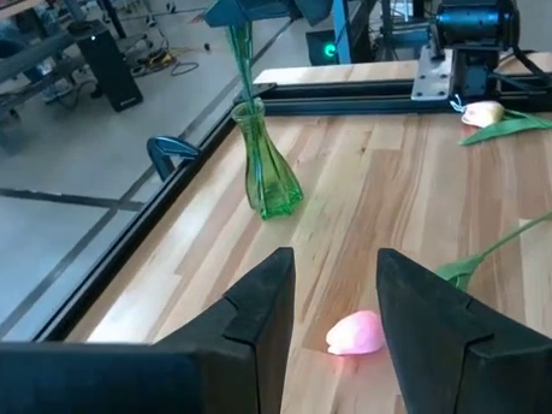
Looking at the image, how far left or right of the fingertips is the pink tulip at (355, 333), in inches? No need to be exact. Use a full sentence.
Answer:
With respect to the gripper tips, the lateral displacement of the pink tulip at (355, 333) is 1 in to the right.
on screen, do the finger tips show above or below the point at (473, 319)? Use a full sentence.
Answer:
The finger tips appear above the point at (473, 319) in the 2D image.
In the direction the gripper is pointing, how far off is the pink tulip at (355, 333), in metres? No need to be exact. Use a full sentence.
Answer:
The approach depth from the fingertips to the pink tulip at (355, 333) is about 0.15 m.
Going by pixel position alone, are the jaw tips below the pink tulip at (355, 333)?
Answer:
No.
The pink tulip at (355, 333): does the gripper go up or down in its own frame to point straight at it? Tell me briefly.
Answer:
You'd move down.
